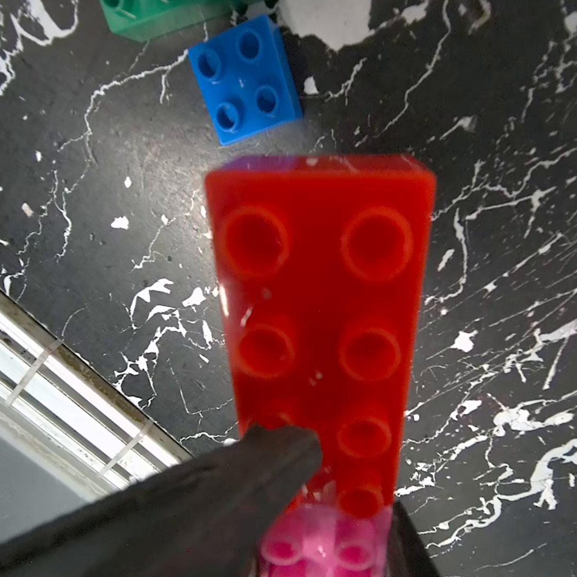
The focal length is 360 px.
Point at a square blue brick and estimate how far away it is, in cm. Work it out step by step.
Pixel: (239, 65)
Edges: (203, 95), (287, 64)
Apparent size = √((287 - 203)² + (95 - 64)²) = 90 px
Real size ≈ 3.3 cm
Depth = focal length × real size / apparent size = 360 × 3.3 / 90 = 13.2 cm
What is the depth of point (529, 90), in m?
0.139
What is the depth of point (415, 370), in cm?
19.7
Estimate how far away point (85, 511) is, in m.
0.054
